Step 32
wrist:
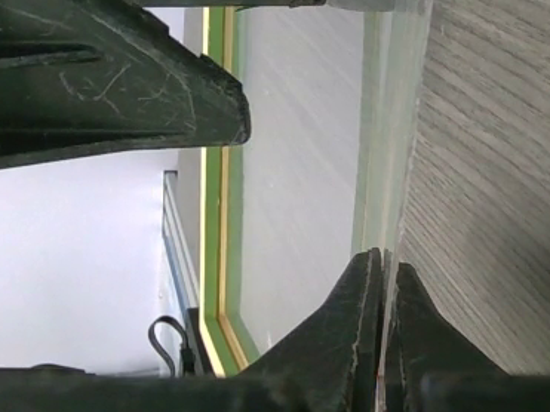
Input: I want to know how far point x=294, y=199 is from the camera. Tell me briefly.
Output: The distance between the lens and point x=294, y=199 is 28.6 cm.
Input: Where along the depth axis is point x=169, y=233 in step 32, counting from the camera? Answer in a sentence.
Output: Measured from the camera, point x=169, y=233 in step 32 is 71.0 cm away.
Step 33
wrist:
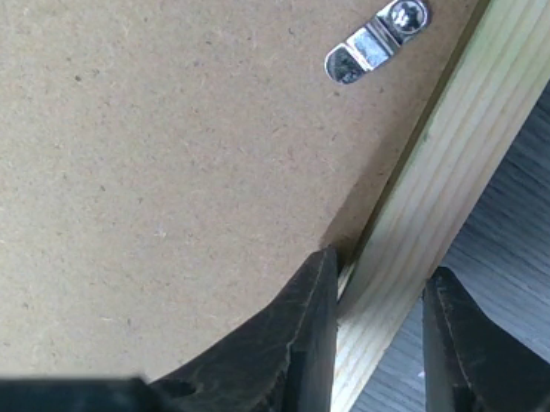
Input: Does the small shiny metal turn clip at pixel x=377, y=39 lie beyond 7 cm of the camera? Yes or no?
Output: yes
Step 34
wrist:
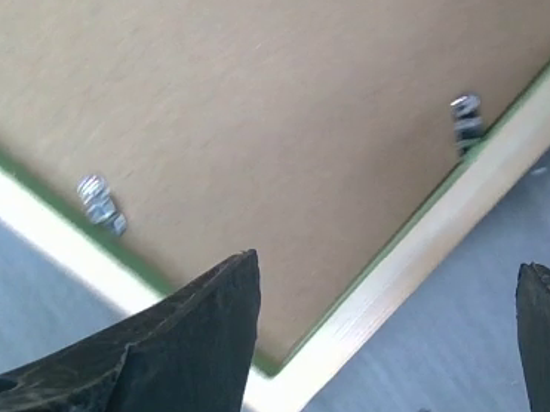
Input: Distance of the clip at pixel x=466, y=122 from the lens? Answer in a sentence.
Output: The clip at pixel x=466, y=122 has a depth from the camera of 20.4 cm.
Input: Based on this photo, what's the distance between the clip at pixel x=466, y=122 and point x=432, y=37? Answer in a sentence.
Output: Measured in 3D, the distance from the clip at pixel x=466, y=122 to point x=432, y=37 is 3.0 cm.
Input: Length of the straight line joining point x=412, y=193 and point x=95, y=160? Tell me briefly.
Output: The distance separating point x=412, y=193 and point x=95, y=160 is roughly 11.3 cm.
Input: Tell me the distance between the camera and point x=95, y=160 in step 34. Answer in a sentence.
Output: Looking through the camera, point x=95, y=160 in step 34 is about 24.2 cm away.
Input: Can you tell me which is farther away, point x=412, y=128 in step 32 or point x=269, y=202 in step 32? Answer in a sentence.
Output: Looking at point x=412, y=128 in step 32 and point x=269, y=202 in step 32, the one further back is point x=269, y=202 in step 32.
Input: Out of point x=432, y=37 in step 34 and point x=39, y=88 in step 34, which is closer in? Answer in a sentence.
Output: The nearer to the camera, of point x=432, y=37 in step 34 and point x=39, y=88 in step 34, is point x=432, y=37 in step 34.
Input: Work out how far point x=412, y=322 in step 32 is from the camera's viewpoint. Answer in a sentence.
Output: The distance from the camera to point x=412, y=322 in step 32 comes out to 10.0 cm.
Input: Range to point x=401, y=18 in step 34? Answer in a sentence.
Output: By my estimate, point x=401, y=18 in step 34 is 20.3 cm from the camera.
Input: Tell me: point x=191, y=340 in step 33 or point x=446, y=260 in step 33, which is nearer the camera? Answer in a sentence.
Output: Of point x=191, y=340 in step 33 and point x=446, y=260 in step 33, nearest the camera position is point x=446, y=260 in step 33.
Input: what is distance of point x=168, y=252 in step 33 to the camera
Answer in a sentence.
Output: The distance from the camera to point x=168, y=252 in step 33 is 17.2 cm.
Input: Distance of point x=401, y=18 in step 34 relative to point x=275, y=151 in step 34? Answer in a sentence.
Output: A string stretched from point x=275, y=151 in step 34 to point x=401, y=18 in step 34 would measure 6.2 cm.
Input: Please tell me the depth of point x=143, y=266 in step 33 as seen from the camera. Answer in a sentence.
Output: Looking through the camera, point x=143, y=266 in step 33 is about 17.7 cm away.
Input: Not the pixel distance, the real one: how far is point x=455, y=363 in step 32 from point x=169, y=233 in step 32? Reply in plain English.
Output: Straight-line distance, point x=455, y=363 in step 32 to point x=169, y=233 in step 32: 64.1 cm.
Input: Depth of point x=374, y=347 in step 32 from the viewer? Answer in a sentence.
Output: Point x=374, y=347 in step 32 has a depth from the camera of 9.6 cm.
